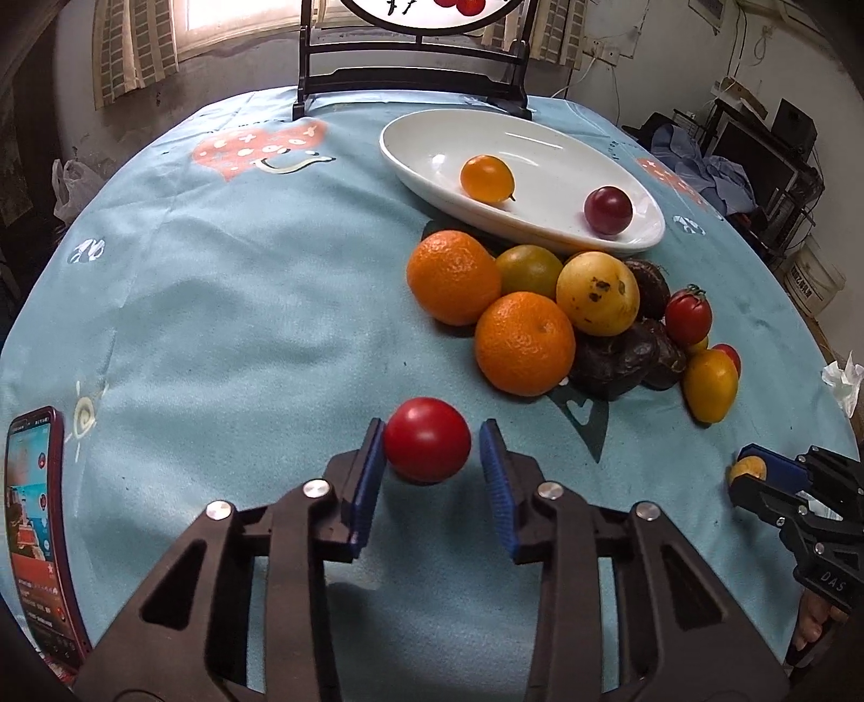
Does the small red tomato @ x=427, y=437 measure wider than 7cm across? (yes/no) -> No
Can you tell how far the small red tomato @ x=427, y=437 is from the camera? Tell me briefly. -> About 10.4cm from the camera.
